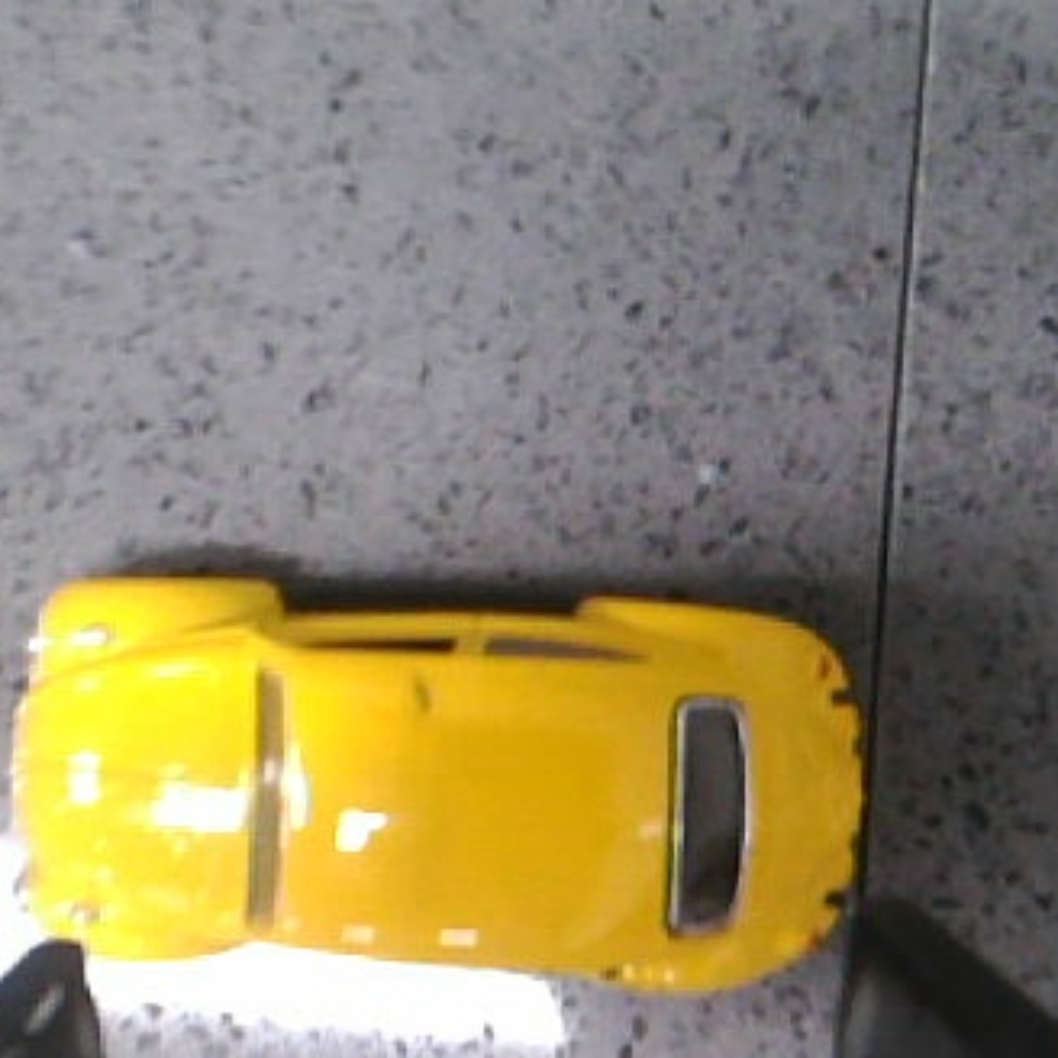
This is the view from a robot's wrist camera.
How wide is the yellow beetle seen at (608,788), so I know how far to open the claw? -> My estimate is 3.9 cm.
